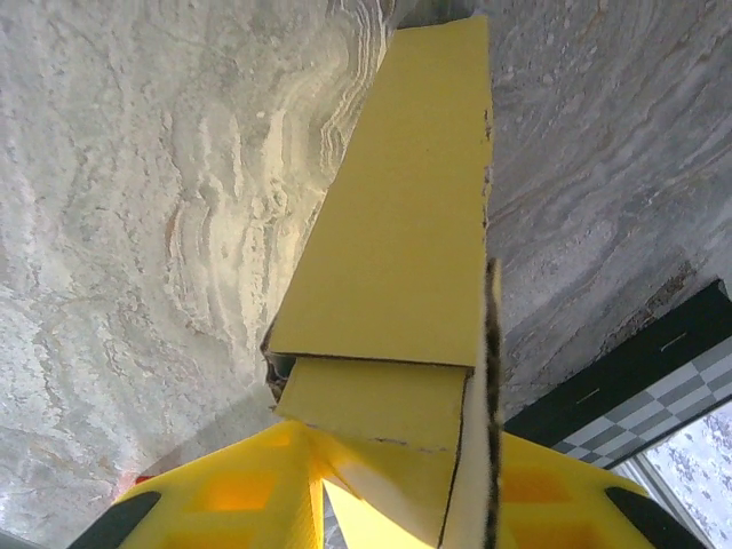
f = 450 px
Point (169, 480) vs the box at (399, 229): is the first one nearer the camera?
yes
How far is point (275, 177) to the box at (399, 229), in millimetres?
99 millimetres
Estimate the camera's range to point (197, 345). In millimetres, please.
226 millimetres
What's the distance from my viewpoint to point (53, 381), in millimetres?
213 millimetres
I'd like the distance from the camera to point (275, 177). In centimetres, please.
17.5 centimetres
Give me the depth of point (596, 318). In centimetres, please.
33.7 centimetres
